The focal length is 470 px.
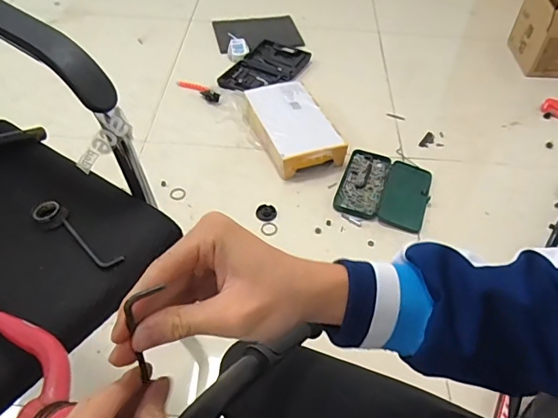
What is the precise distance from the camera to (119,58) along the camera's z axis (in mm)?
1707

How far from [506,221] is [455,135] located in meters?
0.358

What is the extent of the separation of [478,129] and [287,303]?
144.8 cm

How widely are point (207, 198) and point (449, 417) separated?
36.72 inches

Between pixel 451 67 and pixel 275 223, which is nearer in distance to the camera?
pixel 275 223

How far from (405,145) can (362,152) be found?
0.544ft

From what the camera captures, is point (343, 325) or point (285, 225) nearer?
point (343, 325)

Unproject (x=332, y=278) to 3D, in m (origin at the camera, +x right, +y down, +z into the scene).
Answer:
(0.034, 0.045, 0.302)

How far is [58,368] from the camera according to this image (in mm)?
433

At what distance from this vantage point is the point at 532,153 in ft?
4.863

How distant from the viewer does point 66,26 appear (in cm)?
182.5

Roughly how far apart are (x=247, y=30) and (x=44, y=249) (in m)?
1.362

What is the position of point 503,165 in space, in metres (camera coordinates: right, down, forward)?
(0.692, -0.134, 1.437)

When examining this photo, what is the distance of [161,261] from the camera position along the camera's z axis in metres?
0.272

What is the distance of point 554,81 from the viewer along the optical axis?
175.1 cm

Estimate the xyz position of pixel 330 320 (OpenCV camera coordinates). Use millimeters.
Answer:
(35, 76, 318)

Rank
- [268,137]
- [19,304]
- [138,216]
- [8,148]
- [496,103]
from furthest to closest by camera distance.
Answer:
1. [496,103]
2. [268,137]
3. [8,148]
4. [138,216]
5. [19,304]

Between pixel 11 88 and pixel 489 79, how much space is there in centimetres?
165.2

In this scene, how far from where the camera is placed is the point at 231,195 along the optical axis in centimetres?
128.1

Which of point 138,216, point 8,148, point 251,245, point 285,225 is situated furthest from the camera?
point 285,225

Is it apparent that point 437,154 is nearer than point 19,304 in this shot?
No

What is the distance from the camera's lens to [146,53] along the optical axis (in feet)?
5.609

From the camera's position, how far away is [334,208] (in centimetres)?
126.1
